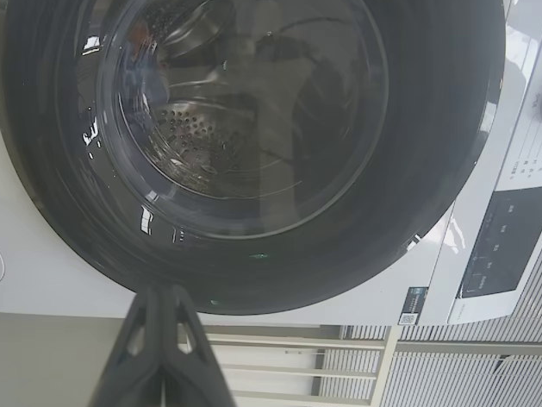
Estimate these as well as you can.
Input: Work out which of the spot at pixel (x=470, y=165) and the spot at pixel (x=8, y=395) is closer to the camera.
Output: The spot at pixel (x=470, y=165)
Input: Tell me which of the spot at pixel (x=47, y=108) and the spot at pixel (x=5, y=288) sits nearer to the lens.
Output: The spot at pixel (x=47, y=108)
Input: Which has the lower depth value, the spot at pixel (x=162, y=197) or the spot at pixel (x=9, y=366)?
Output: The spot at pixel (x=162, y=197)
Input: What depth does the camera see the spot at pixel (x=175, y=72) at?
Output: Around 44.0 centimetres
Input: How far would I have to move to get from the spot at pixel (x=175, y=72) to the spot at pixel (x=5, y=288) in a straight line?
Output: Around 37.5 centimetres
